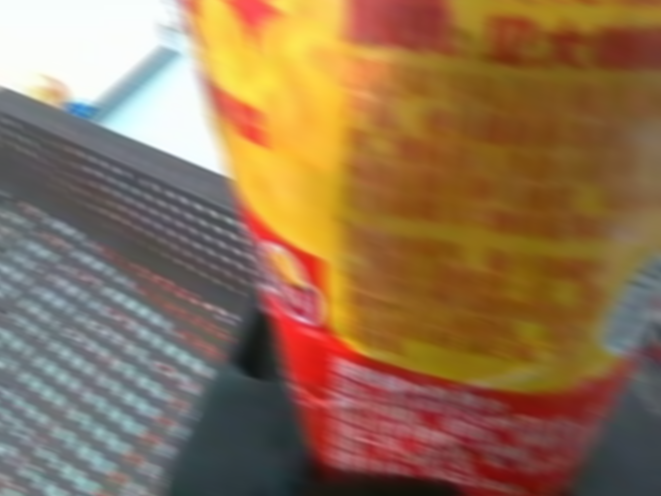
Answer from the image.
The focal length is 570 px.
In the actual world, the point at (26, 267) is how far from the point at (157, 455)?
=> about 17.1 centimeters
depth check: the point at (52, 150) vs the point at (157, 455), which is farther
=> the point at (52, 150)
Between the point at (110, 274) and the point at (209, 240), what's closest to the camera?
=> the point at (209, 240)
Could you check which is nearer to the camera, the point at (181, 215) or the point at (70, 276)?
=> the point at (181, 215)
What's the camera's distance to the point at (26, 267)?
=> about 39.2 centimeters
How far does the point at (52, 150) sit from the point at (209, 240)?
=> about 12.6 centimeters
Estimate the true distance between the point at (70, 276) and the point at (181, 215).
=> about 11.1 centimeters
